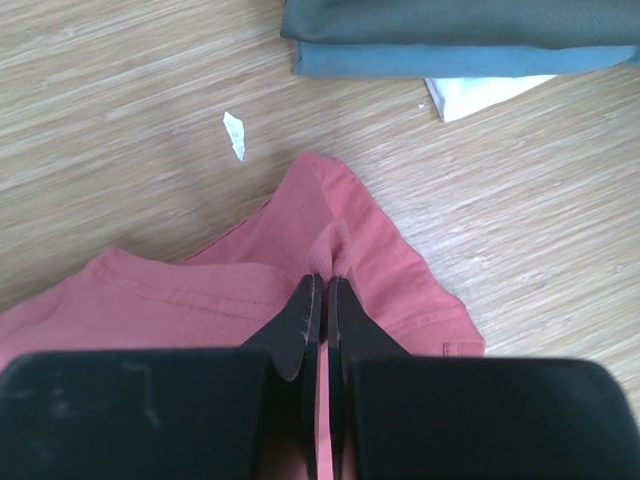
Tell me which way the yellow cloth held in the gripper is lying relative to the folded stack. The cloth in the gripper is pinkish red, not yellow, and it lies below the folded stack in the image.
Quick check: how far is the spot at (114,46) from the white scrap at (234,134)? 3.3 in
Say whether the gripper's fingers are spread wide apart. No, the fingertips are close together, pinching the cloth.
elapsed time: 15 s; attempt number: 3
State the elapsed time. 15 s
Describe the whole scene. A dark two-fingered gripper is pinching a pinkish-red cloth on a light wood-grain surface. Folded fabric in dark grey-green and blue lies at the top right, with something white sticking out beneath it. A small white scrap rests on the surface nearby.
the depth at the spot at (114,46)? 10.1 in
